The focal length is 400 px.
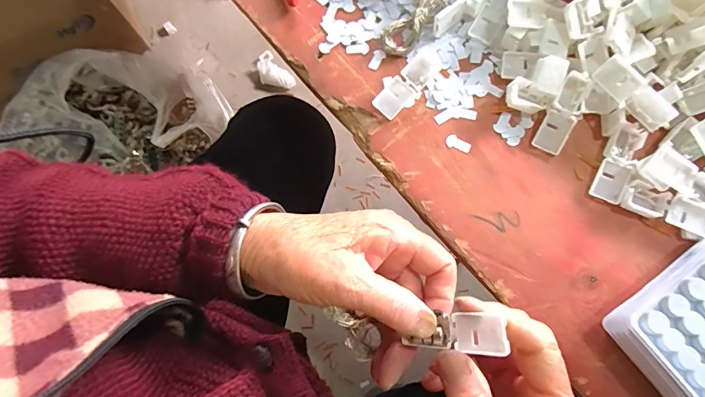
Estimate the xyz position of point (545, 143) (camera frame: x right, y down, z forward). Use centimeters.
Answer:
(13.6, -3.9, 28.7)

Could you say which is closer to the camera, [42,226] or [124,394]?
[124,394]

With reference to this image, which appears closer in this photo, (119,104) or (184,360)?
(184,360)

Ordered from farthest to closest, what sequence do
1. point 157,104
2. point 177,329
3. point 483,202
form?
point 157,104, point 483,202, point 177,329

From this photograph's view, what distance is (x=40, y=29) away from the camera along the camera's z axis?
783 millimetres

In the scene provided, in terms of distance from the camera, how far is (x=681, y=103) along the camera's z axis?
0.276 metres

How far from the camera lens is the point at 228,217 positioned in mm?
213

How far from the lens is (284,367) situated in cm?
31.0

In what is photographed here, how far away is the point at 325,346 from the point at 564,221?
602 millimetres

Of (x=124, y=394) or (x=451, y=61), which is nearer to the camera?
(x=124, y=394)

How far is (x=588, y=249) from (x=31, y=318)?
311 mm

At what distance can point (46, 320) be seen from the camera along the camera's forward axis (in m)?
0.172

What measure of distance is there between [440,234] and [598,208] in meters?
0.109

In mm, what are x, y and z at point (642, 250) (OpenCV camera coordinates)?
(193, 34, 270)

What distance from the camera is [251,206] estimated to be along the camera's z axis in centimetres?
22.5

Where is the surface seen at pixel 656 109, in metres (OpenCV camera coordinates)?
(0.201, -0.059, 0.268)

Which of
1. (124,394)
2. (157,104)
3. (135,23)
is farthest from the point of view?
(135,23)

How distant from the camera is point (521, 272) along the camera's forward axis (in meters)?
0.270

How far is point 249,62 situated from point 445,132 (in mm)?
748

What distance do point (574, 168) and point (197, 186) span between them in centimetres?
25.1

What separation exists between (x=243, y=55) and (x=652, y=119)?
0.843 meters

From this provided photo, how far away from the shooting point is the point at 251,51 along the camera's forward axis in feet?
3.037

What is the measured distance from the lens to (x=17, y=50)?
79.5cm
